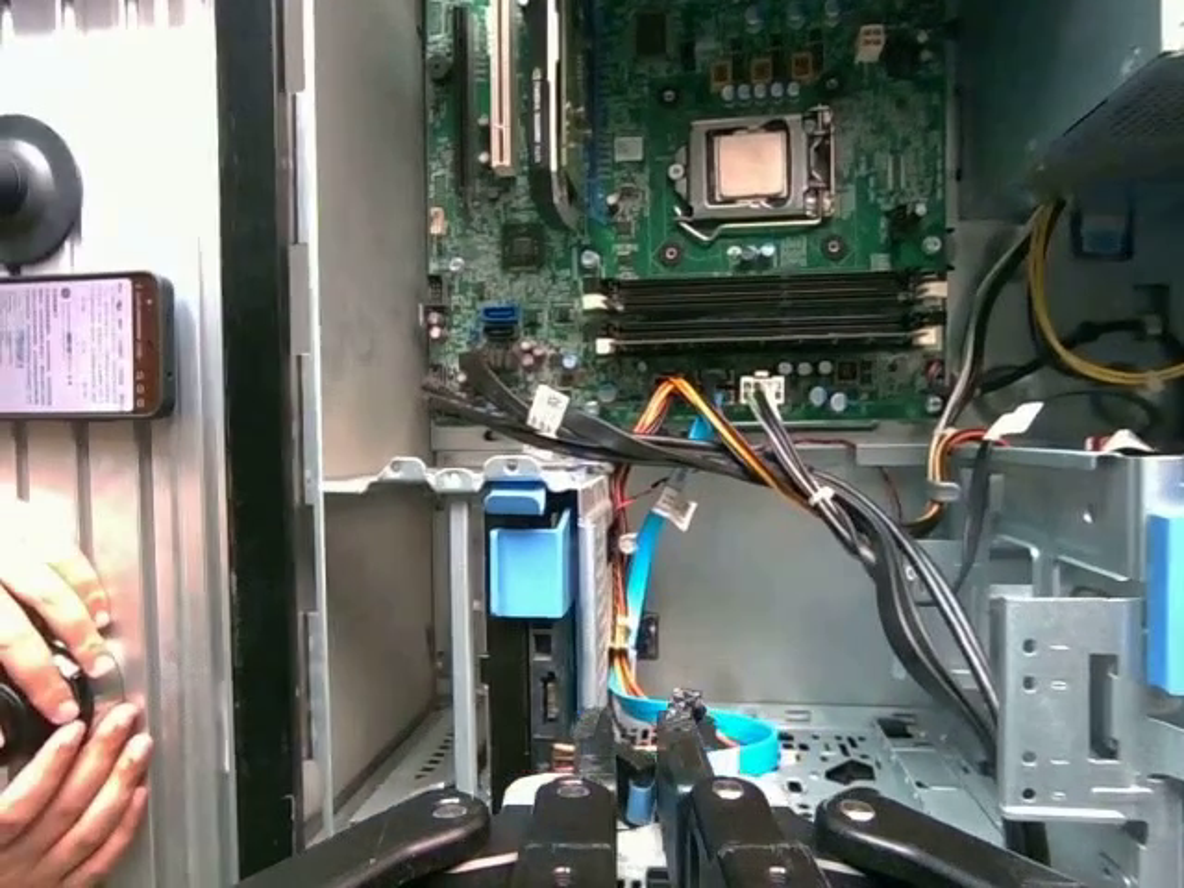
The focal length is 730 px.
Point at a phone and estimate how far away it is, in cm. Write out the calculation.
Position in the image: (84, 345)
Endpoints: (86, 274), (86, 419)
Size in the image = 419 - 274 = 145 px
Physical size ~ 7.9 cm
Depth = focal length * physical size / size in the image = 730 * 7.9 / 145 = 39.8 cm
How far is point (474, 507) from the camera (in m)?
0.226
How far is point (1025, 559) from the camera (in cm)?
26.4
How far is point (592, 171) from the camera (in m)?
0.346
